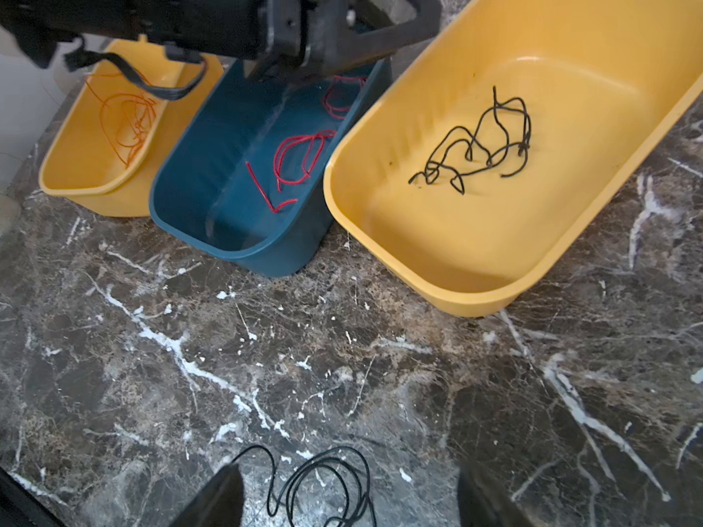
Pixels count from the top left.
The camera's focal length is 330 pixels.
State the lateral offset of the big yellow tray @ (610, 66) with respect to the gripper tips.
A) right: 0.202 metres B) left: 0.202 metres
A
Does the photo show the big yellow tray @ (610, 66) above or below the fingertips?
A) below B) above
B
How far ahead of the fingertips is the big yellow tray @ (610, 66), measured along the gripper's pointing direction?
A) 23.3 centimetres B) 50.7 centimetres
A
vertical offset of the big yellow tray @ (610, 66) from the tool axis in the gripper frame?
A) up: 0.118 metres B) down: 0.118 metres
A
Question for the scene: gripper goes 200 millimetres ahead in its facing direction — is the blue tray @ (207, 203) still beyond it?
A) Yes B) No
A
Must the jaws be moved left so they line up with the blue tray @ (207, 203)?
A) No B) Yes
B
